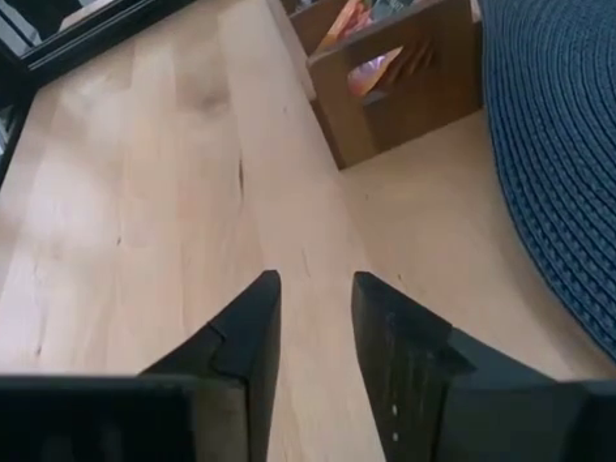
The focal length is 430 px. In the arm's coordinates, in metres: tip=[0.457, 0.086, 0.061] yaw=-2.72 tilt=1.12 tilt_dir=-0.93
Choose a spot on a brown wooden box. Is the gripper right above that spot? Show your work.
Brown wooden box: pixel (413, 105)
Where the gripper would land: (387, 387)
Offset right in the image ≈ 0.039 m
Offset up in the image ≈ 0.119 m
Image right, in the arm's axes = (cos(yaw), sin(yaw)) = (cos(-2.72), sin(-2.72)) = (-0.912, -0.409)
Image up, in the arm's axes = (-sin(yaw), cos(yaw)) = (0.409, -0.912)
Move = offset right × image right + offset up × image up = 0.039 × (-0.912, -0.409) + 0.119 × (0.409, -0.912) = (0.013, -0.124) m
New position = tip + move = (0.457, 0.086) + (0.013, -0.124) = (0.470, -0.038) m
Length of the move = √(0.013² + (-0.124)²) = 0.125 m
Lined up (within 0.02 m)? 0.125 ≥ 0.02, so no
